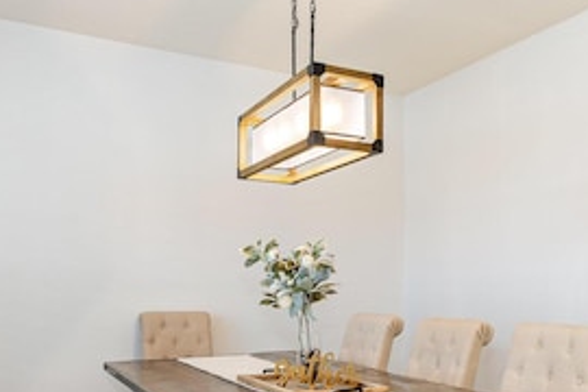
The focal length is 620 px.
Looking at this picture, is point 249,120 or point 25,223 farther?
point 25,223

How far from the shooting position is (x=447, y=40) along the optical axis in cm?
381

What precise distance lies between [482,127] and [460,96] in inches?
13.0

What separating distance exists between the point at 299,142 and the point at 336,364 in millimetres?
1212

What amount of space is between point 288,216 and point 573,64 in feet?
6.42

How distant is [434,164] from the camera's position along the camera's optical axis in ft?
14.7

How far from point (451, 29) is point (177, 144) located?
1769mm

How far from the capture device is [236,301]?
3999 mm

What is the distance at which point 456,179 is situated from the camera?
4.26m

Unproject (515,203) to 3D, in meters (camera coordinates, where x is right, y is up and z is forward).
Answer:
(1.35, -0.05, 3.72)

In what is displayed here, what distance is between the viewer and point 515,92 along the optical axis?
383cm

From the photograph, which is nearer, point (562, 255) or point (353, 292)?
point (562, 255)

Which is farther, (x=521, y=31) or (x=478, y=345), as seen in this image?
(x=521, y=31)

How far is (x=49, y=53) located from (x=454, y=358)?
109 inches

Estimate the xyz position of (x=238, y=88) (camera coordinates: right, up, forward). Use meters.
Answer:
(-0.34, 0.67, 4.22)

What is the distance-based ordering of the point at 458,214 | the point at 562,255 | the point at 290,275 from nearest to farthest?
the point at 290,275 < the point at 562,255 < the point at 458,214

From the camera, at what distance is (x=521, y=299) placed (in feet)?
11.7

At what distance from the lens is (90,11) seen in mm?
3537

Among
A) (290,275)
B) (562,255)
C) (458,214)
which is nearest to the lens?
(290,275)

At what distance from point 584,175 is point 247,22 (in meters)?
2.01

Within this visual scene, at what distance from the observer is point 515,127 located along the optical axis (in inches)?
150

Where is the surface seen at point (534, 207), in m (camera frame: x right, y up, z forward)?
(1.42, -0.08, 3.57)

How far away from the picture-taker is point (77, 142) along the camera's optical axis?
3.74 meters
